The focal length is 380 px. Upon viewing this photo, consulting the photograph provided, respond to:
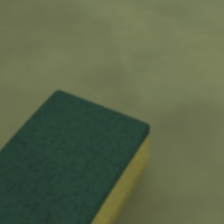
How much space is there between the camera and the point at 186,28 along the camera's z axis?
12.78 inches

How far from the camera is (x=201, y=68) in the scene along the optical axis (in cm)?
28.3

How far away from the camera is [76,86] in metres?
0.271

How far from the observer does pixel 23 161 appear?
0.592ft

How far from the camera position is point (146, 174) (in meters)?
0.215

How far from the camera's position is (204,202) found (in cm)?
19.9
